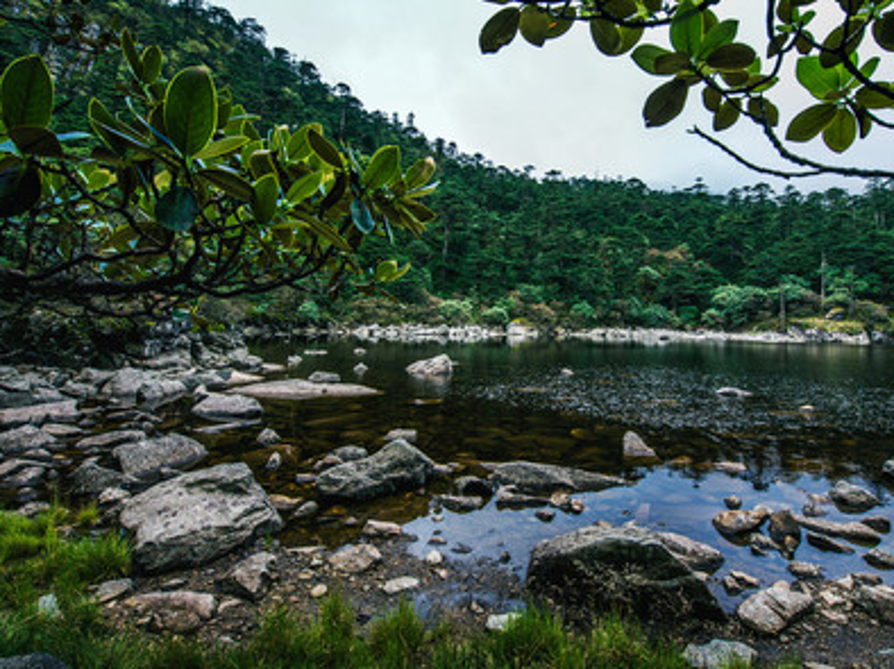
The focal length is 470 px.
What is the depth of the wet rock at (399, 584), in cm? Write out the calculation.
Edge pixels: (382, 588), (420, 581)
Real span: about 32.0 cm
Span in the image = sqrt((420 - 382)^2 + (588 - 581)^2) = 39 px
Distance = focal length * real span / span in the image = 470 * 32.0 / 39 = 385.6 cm
